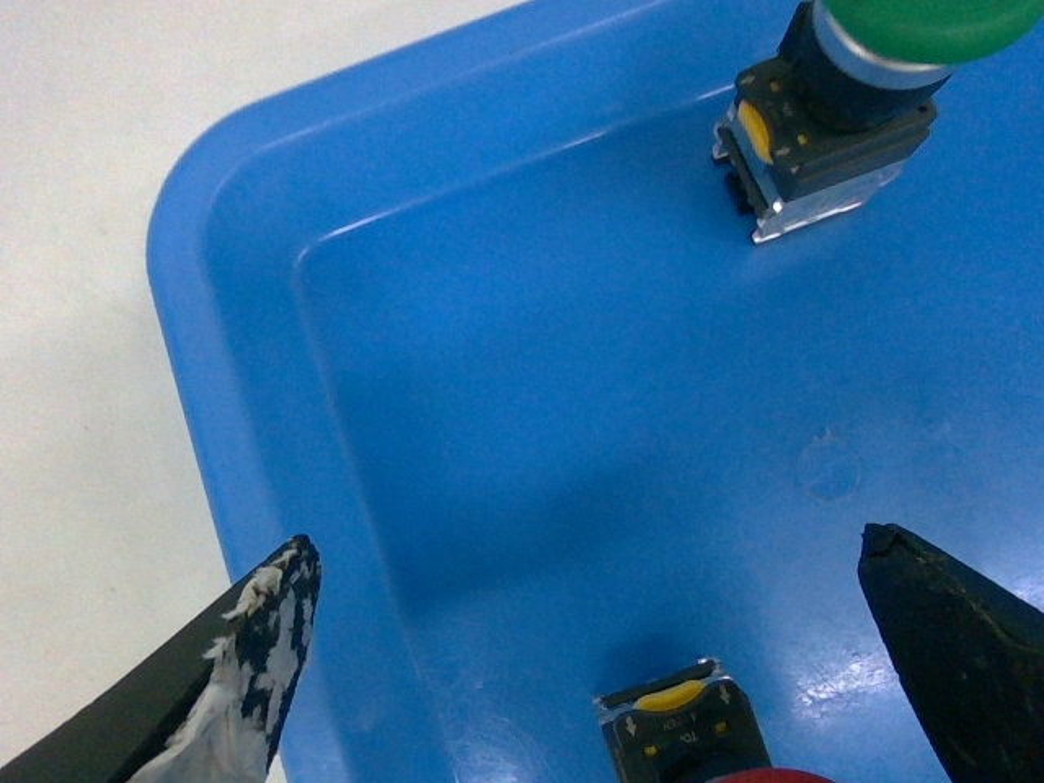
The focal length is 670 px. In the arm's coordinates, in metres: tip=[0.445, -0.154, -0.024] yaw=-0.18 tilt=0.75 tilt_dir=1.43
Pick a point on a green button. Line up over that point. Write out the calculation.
Green button: at (915, 31)
Going straight down, the gripper lands at: (587, 557)
Gap right in the image: about 0.054 m
Gap up in the image: about 0.081 m
Image right, in the arm's axes = (cos(yaw), sin(yaw)) = (cos(-0.18), sin(-0.18)) = (0.984, -0.179)
Image up, in the arm's axes = (-sin(yaw), cos(yaw)) = (0.179, 0.984)
Move = gap right * image right + gap up * image up = 0.054 * (0.984, -0.179) + 0.081 * (0.179, 0.984) = (0.068, 0.070) m
Goal = tip + move = (0.445, -0.154) + (0.068, 0.070) = (0.513, -0.084) m
Distance to move = sqrt(0.068^2 + 0.070^2) = 0.098 m
Lined up already (within 0.02 m)? 0.098 >= 0.02, so no
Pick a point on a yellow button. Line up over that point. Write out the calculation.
Yellow button: at (676, 697)
Going straight down, the gripper lands at: (587, 557)
Gap right in the image: about 0.016 m
Gap up in the image: about -0.029 m
Image right, in the arm's axes = (cos(yaw), sin(yaw)) = (cos(-0.18), sin(-0.18)) = (0.984, -0.179)
Image up, in the arm's axes = (-sin(yaw), cos(yaw)) = (0.179, 0.984)
Move = gap right * image right + gap up * image up = 0.016 * (0.984, -0.179) + (-0.029) * (0.179, 0.984) = (0.011, -0.031) m
Goal = tip + move = (0.445, -0.154) + (0.011, -0.031) = (0.456, -0.185) m
Distance to move = sqrt(0.011^2 + (-0.031)^2) = 0.033 m
Lined up already (within 0.02 m)? 0.033 >= 0.02, so no
